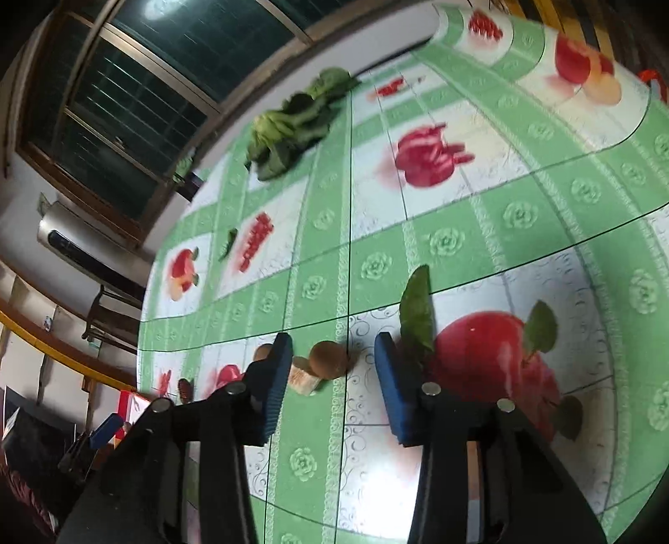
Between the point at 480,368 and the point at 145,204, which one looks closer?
the point at 480,368

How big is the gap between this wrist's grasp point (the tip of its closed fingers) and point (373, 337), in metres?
0.026

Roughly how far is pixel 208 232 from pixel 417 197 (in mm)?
340

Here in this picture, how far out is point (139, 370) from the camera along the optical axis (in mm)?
371

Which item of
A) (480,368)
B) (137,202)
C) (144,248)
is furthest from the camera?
(144,248)

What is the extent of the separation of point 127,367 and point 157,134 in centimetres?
178.5

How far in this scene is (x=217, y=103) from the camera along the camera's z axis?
1.064 metres

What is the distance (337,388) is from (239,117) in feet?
4.369

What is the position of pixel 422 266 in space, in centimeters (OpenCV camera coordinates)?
(5.2, -0.6, 14.2)

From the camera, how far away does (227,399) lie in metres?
0.070

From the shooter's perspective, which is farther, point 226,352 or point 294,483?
point 226,352

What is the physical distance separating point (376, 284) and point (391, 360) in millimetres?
70

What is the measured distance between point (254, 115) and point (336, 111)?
3.092 ft

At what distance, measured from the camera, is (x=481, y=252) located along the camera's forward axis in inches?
4.81

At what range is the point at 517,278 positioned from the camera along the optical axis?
0.103 meters

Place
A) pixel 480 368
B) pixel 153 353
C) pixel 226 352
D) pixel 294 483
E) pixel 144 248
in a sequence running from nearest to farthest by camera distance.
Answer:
pixel 480 368 → pixel 294 483 → pixel 226 352 → pixel 153 353 → pixel 144 248

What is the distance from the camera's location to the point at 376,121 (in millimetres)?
261

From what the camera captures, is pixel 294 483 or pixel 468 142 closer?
pixel 294 483

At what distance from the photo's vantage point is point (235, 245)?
1.098ft

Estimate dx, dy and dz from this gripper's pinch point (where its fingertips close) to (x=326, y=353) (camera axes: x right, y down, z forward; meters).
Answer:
(-0.004, 0.005, 0.006)

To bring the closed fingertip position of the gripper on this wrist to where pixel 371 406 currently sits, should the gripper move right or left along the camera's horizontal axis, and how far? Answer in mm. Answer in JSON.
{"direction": "right", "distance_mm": 20}

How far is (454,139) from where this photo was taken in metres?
0.171

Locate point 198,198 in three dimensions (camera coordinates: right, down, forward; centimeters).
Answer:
(-24.9, -14.5, 42.1)

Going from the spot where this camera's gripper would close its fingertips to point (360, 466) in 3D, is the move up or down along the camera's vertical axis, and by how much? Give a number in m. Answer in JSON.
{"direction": "down", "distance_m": 0.063}

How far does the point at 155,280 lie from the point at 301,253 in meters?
0.385

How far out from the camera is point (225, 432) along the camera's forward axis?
56 mm

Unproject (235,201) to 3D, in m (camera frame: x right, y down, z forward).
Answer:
(-0.159, -0.124, 0.392)
